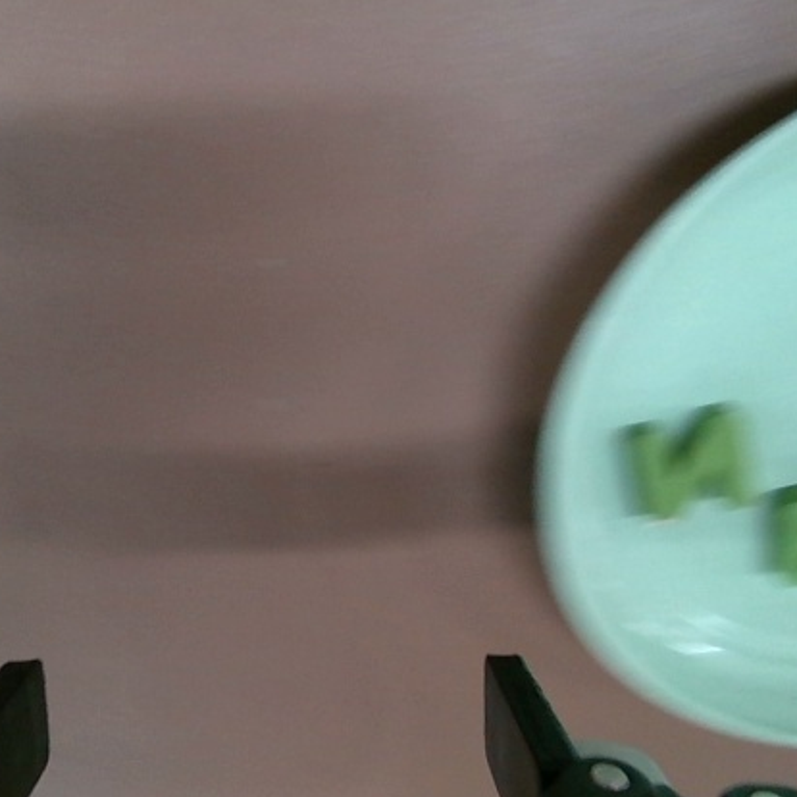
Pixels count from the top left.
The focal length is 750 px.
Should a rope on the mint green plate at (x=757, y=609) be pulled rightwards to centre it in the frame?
No
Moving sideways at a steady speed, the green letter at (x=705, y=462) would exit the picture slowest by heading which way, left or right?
Left
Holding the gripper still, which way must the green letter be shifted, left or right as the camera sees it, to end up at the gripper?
Left
